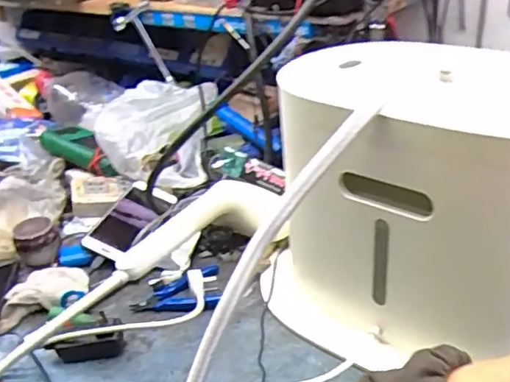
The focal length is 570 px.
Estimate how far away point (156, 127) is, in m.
0.90
